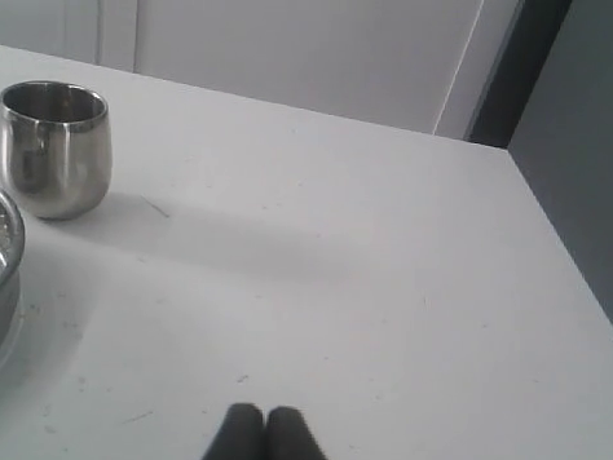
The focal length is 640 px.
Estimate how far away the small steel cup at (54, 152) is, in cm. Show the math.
Actual span ≈ 10.1 cm
Endpoints: (54, 83), (54, 219)
Span in the image = 219 - 83 = 136 px
Distance from the camera = focal length × actual span / span in the image = 640 × 10.1 / 136 = 47.5 cm
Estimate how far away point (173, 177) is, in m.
0.569
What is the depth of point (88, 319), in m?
0.400
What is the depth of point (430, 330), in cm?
45.4
